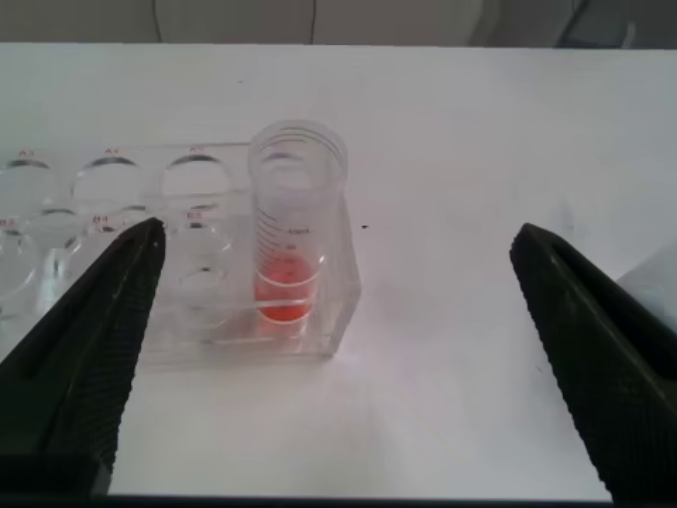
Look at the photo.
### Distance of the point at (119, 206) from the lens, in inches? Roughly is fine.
The point at (119, 206) appears at a camera distance of 7 inches.

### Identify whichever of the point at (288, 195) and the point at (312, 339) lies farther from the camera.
Comparing the point at (312, 339) and the point at (288, 195), the more distant object is the point at (312, 339).

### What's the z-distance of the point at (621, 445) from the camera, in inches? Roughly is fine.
Seen from the camera, the point at (621, 445) lies at a depth of 3 inches.

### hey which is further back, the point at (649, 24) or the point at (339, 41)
Of the point at (649, 24) and the point at (339, 41), the one with the larger depth is the point at (649, 24).

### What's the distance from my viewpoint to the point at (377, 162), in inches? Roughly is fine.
The point at (377, 162) sits 12 inches from the camera.

